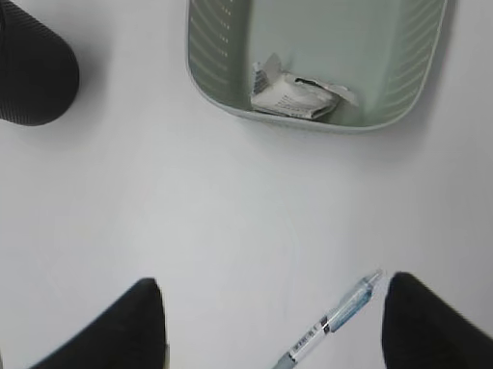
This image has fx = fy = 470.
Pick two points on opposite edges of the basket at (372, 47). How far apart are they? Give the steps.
True size: about 14.7 cm
Opposite edges: (188, 65), (429, 65)
Size in pixels = 429 - 188 = 241 px
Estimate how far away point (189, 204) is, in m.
0.375
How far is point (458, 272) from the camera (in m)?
0.367
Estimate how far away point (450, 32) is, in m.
0.360
